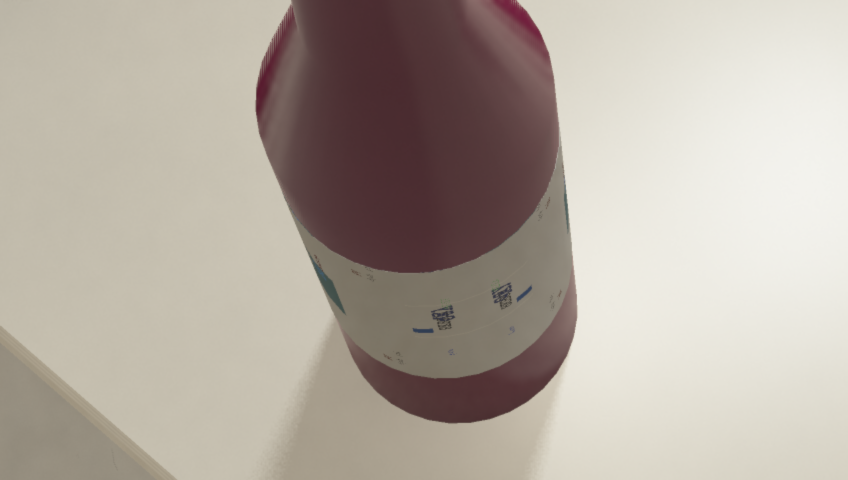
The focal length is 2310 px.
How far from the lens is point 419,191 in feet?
1.447

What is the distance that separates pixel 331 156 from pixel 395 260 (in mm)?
36

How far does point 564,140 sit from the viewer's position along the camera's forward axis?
60.3 centimetres

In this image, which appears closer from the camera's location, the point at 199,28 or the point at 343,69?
the point at 343,69

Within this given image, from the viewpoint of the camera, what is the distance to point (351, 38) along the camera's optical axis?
15.82 inches

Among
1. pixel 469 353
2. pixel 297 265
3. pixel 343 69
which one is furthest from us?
pixel 297 265

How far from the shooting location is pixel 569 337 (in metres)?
0.577

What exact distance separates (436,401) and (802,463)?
9.1 cm

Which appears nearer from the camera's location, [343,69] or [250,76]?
[343,69]

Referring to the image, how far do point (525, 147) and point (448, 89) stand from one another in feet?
0.101

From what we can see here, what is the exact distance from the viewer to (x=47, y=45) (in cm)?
62.7

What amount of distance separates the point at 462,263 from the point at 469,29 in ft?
0.214

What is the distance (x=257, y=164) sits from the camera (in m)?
0.609

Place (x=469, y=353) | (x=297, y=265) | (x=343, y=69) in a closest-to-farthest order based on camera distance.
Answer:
(x=343, y=69)
(x=469, y=353)
(x=297, y=265)

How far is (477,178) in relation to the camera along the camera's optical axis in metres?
0.444

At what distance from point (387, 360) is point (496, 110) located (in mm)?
117

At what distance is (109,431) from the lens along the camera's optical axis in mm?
590

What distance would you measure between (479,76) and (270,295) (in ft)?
0.590

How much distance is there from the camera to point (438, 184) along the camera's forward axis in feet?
1.446

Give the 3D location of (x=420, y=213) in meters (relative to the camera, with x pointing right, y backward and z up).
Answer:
(-0.001, -0.446, 0.005)

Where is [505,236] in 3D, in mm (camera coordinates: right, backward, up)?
(17, -471, 1)

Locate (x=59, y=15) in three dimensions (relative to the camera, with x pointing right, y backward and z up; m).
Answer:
(-0.099, -0.630, 0.061)

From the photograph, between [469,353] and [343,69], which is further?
[469,353]
